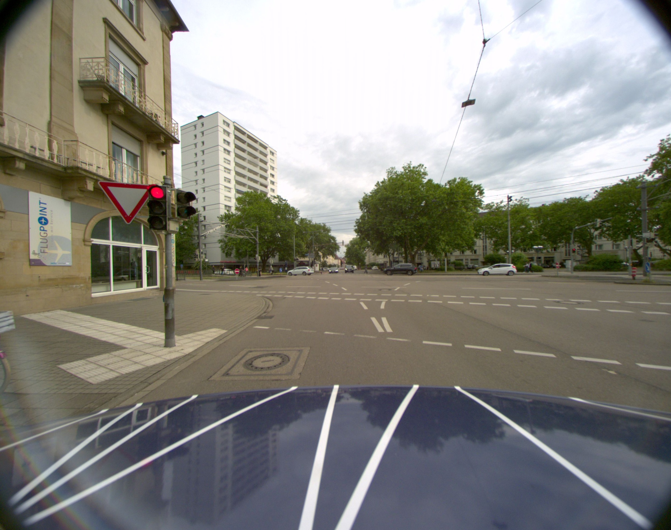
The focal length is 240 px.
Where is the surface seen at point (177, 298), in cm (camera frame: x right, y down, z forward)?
(-797, 155, 1178)

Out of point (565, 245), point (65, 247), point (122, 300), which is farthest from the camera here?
point (565, 245)

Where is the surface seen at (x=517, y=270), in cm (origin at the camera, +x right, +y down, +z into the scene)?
(2100, 27, 2735)

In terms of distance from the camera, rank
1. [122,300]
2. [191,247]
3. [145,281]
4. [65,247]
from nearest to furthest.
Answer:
[65,247] < [122,300] < [145,281] < [191,247]

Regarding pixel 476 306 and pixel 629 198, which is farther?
pixel 629 198

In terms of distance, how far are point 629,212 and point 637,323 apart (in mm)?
66656

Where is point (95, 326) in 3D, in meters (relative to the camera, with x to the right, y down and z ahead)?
(-6.57, 1.60, 6.42)

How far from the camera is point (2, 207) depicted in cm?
638

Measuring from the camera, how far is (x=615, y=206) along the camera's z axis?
48.0 m

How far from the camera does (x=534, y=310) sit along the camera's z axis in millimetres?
7850

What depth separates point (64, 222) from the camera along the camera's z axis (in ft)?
25.9

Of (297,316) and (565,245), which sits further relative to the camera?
(565,245)

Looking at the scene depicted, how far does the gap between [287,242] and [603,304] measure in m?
53.8

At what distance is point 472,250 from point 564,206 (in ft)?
74.8

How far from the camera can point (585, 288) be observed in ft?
42.3

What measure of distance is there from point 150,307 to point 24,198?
4.65m

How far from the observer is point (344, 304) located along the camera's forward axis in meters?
9.89

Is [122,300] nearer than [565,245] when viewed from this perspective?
Yes

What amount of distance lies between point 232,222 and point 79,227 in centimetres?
5307

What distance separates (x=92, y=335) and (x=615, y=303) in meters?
16.5

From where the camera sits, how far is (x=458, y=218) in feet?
119

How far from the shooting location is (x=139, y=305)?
957 cm

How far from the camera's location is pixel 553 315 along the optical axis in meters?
7.11
